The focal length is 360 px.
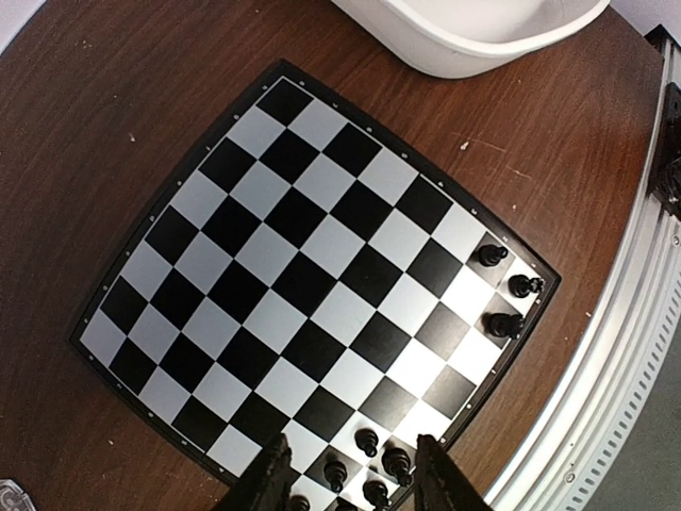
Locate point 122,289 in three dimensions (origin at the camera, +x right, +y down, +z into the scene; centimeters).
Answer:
(-16.3, 1.6, 22.2)

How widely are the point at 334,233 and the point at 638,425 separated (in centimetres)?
36.4

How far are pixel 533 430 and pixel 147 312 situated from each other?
319mm

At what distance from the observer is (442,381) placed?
236mm

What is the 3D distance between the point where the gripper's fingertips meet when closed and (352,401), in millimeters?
142

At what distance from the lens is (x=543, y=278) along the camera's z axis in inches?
9.82

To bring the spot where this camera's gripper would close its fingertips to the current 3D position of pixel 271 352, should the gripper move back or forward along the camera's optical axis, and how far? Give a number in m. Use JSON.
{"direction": "forward", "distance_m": 0.135}

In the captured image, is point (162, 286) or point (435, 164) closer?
point (162, 286)

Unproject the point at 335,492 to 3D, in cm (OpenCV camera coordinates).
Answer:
(-1.0, 16.3, 22.4)

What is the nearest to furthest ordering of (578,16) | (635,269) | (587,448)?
(578,16) → (587,448) → (635,269)

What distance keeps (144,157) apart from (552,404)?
1.301 ft

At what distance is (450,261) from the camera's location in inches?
9.57

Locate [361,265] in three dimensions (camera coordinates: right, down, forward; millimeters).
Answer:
(8, 0, 237)

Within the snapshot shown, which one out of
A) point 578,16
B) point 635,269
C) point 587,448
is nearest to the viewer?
point 578,16

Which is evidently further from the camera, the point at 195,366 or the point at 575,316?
the point at 575,316

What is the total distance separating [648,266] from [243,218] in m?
0.381

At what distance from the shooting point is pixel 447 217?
24.5 centimetres

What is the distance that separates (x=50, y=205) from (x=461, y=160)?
352 millimetres

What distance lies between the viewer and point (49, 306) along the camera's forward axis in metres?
0.229

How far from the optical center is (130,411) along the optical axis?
23.0 cm

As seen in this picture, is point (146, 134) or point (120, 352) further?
point (146, 134)

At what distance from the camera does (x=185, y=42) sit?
255 millimetres

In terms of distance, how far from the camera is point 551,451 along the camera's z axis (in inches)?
10.05

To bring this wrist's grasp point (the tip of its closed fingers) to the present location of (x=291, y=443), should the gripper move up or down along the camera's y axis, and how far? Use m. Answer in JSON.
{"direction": "down", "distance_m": 0.069}

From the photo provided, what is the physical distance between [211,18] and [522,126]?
299 millimetres

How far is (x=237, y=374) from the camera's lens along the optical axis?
22.5 centimetres

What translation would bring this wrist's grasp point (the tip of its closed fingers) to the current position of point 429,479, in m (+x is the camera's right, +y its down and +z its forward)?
(0.018, -0.002, -0.020)
